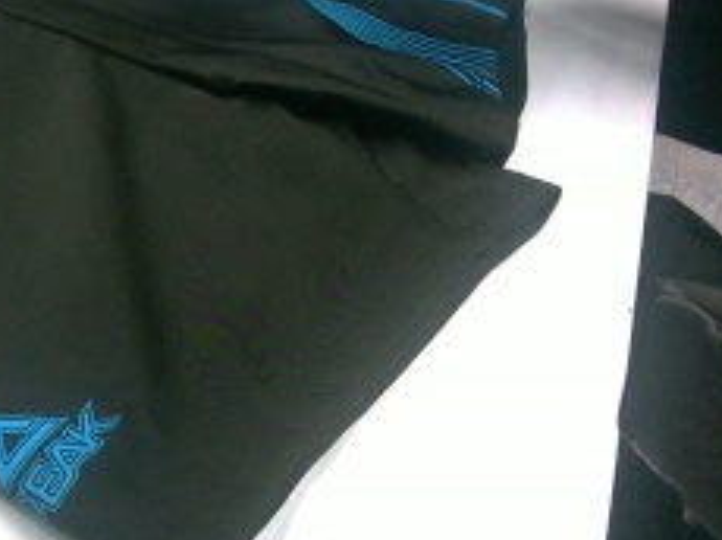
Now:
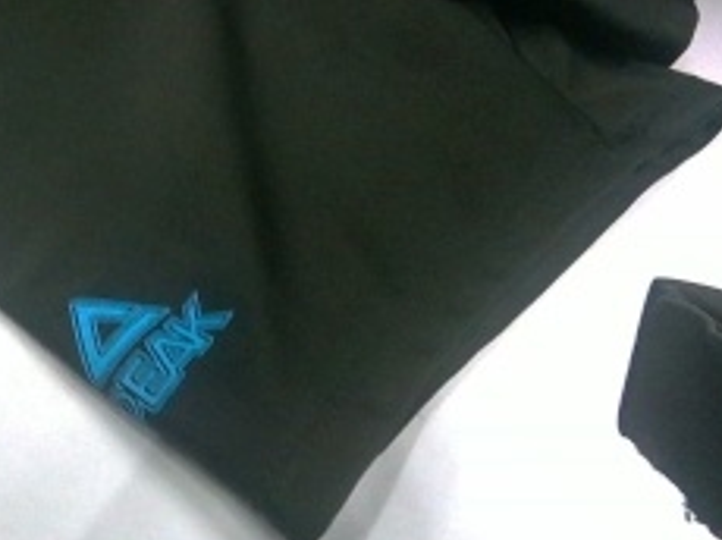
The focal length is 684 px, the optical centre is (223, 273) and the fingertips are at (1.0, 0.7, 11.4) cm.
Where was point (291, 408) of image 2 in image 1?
[175, 495]
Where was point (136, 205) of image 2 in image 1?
[36, 328]
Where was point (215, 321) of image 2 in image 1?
[105, 425]
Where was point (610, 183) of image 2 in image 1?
[457, 270]
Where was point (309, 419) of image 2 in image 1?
[192, 502]
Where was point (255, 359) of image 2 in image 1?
[141, 455]
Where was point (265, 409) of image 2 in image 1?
[151, 498]
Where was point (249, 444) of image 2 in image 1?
[139, 531]
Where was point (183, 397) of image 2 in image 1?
[78, 494]
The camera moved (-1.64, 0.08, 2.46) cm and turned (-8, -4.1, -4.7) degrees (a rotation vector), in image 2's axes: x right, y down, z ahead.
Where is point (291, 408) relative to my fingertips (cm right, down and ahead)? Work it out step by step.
In image 1: (175, 495)
Lens distortion: small
With the camera's turn undone = (175, 495) rotated by (8, 4.1, 4.7) degrees = (211, 390)
Parallax in x = 211 − 291 = -80 px
Pixels from centre = 211 − 223 = -12 px
Depth = (focal length × move right − pixels from centre × move ahead) / parallax = (684 × (-1.64) − (-12) × 2.46) / (-80) = (-1121.76 − (-29.52)) / (-80) = -1092.24 / (-80) = 13.7 cm
Right of the camera = (x − centre x) × depth / focal length = (291 − 223) × 13.7 / 684 = 1.4 cm
Down from the camera = (y − centre y) × depth / focal length = (408 − 273) × 13.7 / 684 = 2.7 cm
Offset = (right, down, depth) − fingertips = (1.4, 2.7, 13.7) − (1.0, 0.7, 11.4) = (0.4, 2.0, 2.3) cm
Between the fingers? no
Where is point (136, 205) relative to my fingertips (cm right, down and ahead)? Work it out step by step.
In image 1: (36, 328)
Lens distortion: small
With the camera's turn undone = (36, 328) rotated by (8, 4.1, 4.7) degrees = (88, 219)
Parallax in x = 88 − 136 = -48 px
Pixels from centre = 88 − 223 = -135 px
Depth = (focal length × move right − pixels from centre × move ahead) / parallax = (684 × (-1.64) − (-135) × 2.46) / (-48) = (-1121.76 − (-332.1)) / (-48) = -789.66 / (-48) = 16.5 cm
Right of the camera = (x − centre x) × depth / focal length = (136 − 223) × 16.5 / 684 = -2.1 cm
Down from the camera = (y − centre y) × depth / focal length = (205 − 273) × 16.5 / 684 = -1.6 cm
Offset = (right, down, depth) − fingertips = (-2.1, -1.6, 16.5) − (1.0, 0.7, 11.4) = (-3.1, -2.3, 5.1) cm
Between the fingers? no
